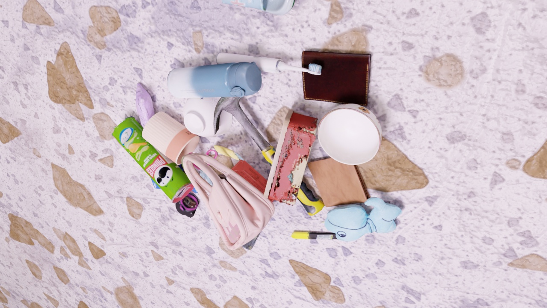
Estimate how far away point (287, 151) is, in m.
0.719
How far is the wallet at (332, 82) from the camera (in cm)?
69.6
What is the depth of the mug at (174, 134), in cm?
93.0
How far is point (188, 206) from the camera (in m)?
1.019
